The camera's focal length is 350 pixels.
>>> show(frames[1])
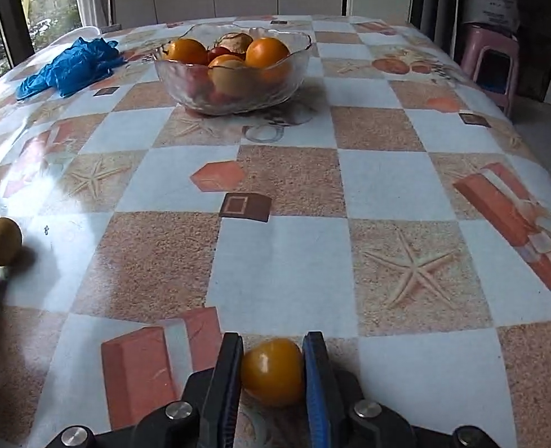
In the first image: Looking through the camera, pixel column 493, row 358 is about 114 mm away.
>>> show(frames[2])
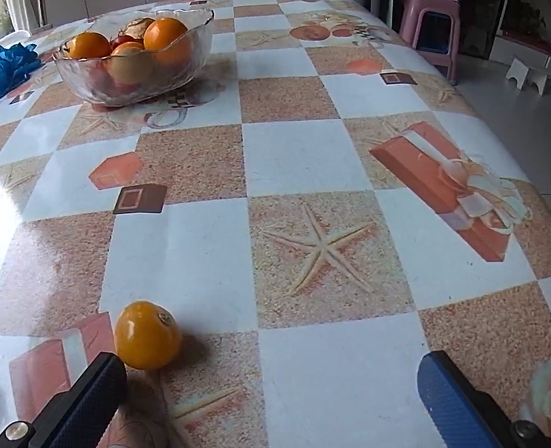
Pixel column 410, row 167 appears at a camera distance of 173 mm.
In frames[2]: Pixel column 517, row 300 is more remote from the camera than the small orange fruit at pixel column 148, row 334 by 21 mm.
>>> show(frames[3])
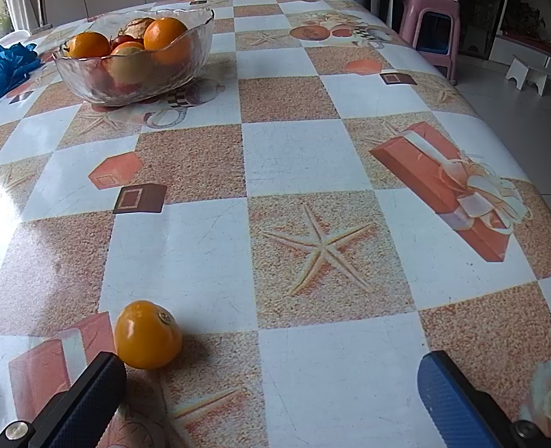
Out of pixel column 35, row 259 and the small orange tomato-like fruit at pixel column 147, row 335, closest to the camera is the small orange tomato-like fruit at pixel column 147, row 335.
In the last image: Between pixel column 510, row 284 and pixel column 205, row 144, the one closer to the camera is pixel column 510, row 284.
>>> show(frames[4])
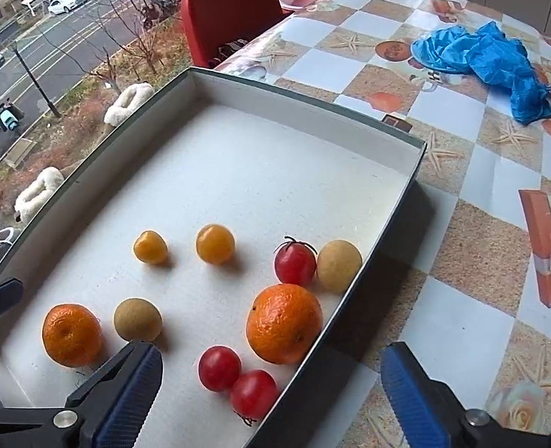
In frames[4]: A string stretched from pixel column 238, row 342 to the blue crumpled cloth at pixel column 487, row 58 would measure 338 mm.
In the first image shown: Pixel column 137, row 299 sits 140 mm from the camera.
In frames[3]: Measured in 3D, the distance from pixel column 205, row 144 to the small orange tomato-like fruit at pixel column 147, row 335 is 121 mm.
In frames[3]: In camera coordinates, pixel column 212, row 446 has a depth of 90 mm.
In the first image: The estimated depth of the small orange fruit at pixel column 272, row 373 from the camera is 100 mm.
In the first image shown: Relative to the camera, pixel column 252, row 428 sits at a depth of 103 mm.
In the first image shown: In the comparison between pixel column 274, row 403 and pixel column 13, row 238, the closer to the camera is pixel column 274, row 403.
